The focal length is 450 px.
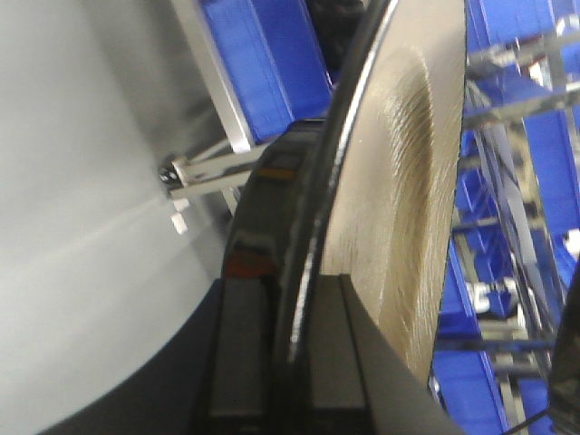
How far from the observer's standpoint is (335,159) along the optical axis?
88mm

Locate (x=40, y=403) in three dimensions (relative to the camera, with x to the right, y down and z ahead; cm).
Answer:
(-53.5, 45.6, 100.3)

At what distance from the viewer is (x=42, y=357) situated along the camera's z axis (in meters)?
1.037

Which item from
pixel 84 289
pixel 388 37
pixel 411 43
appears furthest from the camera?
pixel 84 289

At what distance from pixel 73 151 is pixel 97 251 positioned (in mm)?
283

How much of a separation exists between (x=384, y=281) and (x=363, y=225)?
4.7 centimetres

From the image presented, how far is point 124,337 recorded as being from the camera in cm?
126.0

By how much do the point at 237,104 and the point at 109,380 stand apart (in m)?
0.809

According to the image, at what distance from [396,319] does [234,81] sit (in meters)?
1.031

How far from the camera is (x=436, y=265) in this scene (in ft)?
0.841

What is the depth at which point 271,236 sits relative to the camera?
10.6 cm

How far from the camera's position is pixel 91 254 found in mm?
1237

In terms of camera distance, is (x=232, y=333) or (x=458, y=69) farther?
(x=458, y=69)

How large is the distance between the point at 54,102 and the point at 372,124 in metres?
1.251

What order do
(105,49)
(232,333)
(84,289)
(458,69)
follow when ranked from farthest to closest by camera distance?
1. (105,49)
2. (84,289)
3. (458,69)
4. (232,333)

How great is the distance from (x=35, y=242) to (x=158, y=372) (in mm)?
1167

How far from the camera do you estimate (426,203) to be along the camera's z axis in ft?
0.795

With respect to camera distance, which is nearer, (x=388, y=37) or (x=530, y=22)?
(x=388, y=37)

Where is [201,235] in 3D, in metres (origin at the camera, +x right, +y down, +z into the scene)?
(-0.275, 0.126, 1.555)

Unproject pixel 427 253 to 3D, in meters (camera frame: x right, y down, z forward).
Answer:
(0.082, 0.030, 0.251)

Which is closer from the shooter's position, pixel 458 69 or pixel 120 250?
pixel 458 69

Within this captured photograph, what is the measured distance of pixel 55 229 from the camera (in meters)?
1.153

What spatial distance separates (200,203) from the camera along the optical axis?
1607 mm
